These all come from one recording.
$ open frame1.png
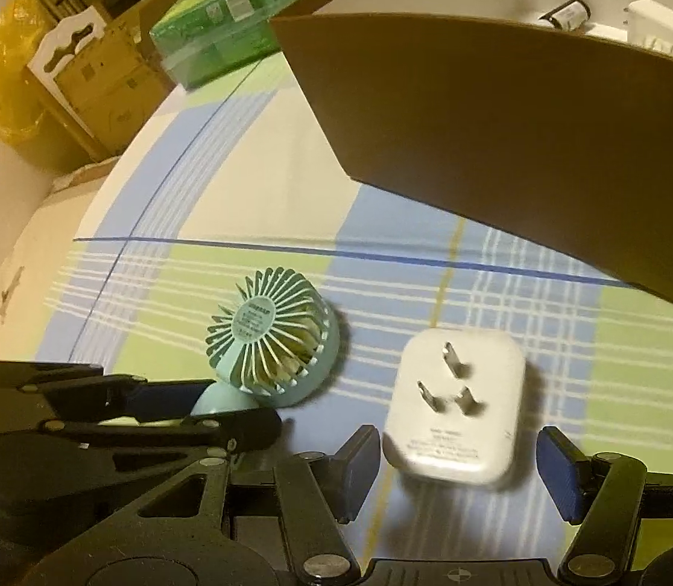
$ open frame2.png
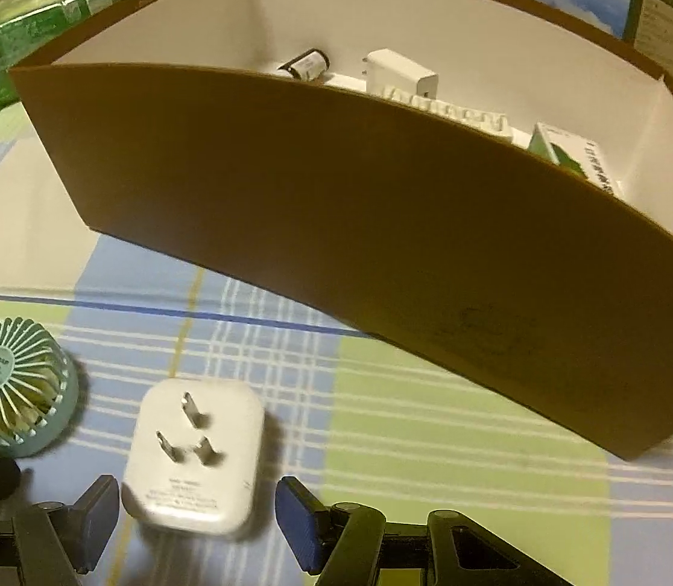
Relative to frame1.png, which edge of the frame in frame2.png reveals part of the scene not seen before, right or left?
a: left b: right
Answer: b
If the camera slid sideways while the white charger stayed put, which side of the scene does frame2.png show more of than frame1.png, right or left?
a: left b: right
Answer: b
